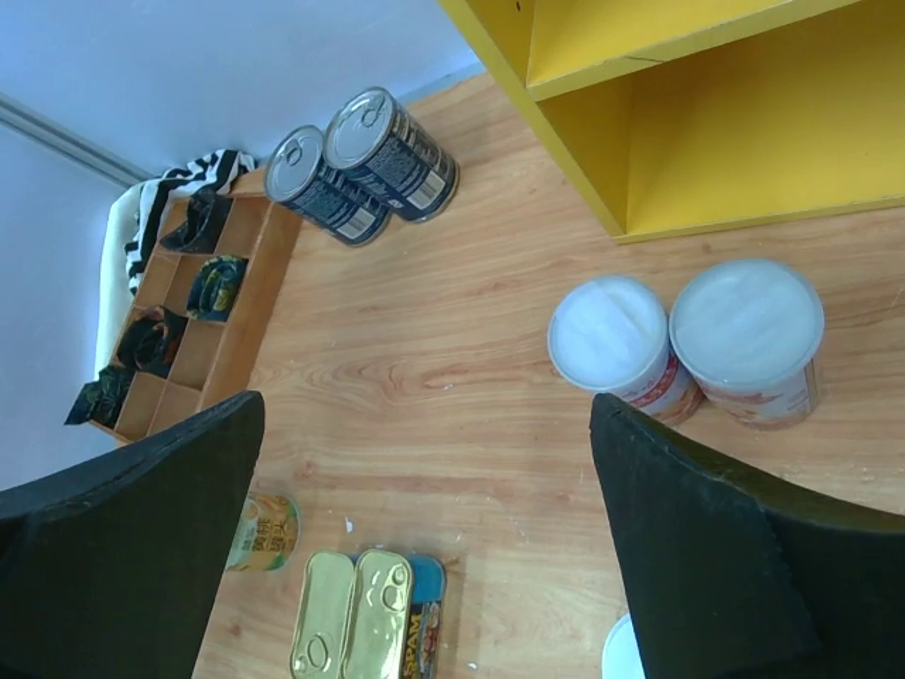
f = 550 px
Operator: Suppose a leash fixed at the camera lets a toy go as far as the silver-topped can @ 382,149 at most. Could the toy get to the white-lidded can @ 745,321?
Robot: yes
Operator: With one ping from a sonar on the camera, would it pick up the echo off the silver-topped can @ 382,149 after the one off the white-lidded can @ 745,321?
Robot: yes
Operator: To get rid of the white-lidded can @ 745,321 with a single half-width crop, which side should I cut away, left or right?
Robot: right
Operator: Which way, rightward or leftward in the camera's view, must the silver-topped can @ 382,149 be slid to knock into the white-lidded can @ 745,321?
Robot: rightward
